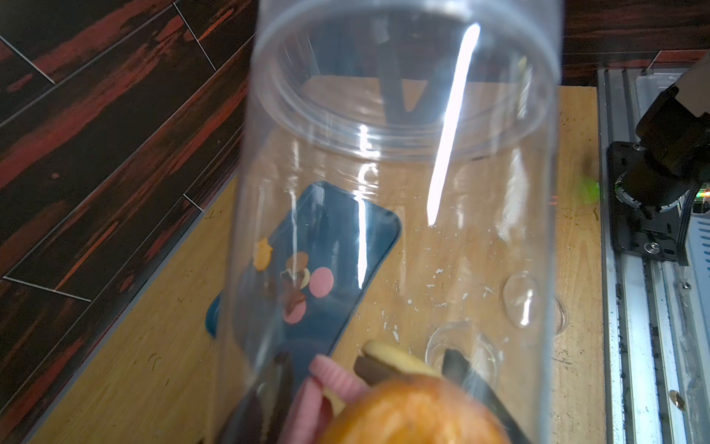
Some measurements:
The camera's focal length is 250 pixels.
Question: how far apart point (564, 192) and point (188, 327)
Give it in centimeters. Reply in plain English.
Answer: Just about 65.0 centimeters.

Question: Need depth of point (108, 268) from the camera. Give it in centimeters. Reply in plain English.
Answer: Looks like 43.2 centimeters.

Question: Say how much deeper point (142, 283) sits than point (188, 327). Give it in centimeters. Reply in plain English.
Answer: Something like 7.5 centimeters.

